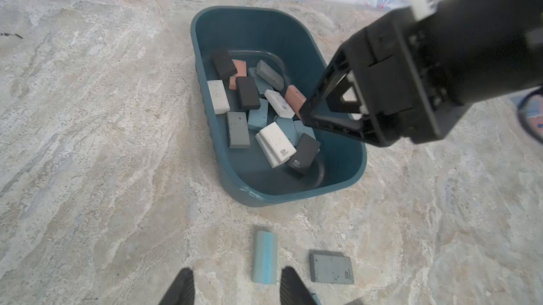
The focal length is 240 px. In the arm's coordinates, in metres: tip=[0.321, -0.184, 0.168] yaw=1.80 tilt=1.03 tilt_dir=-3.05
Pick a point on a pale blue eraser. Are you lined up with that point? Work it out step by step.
Pale blue eraser: pixel (264, 258)
Going straight down, the gripper lands at: (198, 288)
Gap right in the image ~ 0.061 m
Gap up in the image ~ 0.024 m
Image right, in the arm's axes = (cos(yaw), sin(yaw)) = (cos(1.80), sin(1.80)) = (-0.227, 0.974)
Image up, in the arm's axes = (-sin(yaw), cos(yaw)) = (-0.974, -0.227)
Move = gap right * image right + gap up * image up = 0.061 * (-0.227, 0.974) + 0.024 * (-0.974, -0.227) = (-0.037, 0.054) m
Target = tip + move = (0.321, -0.184) + (-0.037, 0.054) = (0.284, -0.130) m
Distance to move = sqrt((-0.037)**2 + 0.054**2) = 0.065 m
Lined up (within 0.02 m)? 0.065 >= 0.02, so no
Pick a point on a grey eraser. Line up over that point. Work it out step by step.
Grey eraser: pixel (331, 268)
Going straight down, the gripper lands at: (198, 288)
Gap right in the image ~ 0.136 m
Gap up in the image ~ 0.018 m
Image right, in the arm's axes = (cos(yaw), sin(yaw)) = (cos(1.80), sin(1.80)) = (-0.227, 0.974)
Image up, in the arm's axes = (-sin(yaw), cos(yaw)) = (-0.974, -0.227)
Move = gap right * image right + gap up * image up = 0.136 * (-0.227, 0.974) + 0.018 * (-0.974, -0.227) = (-0.048, 0.128) m
Target = tip + move = (0.321, -0.184) + (-0.048, 0.128) = (0.273, -0.056) m
Distance to move = sqrt((-0.048)**2 + 0.128**2) = 0.137 m
Already lined up (within 0.02 m)? 0.137 >= 0.02, so no
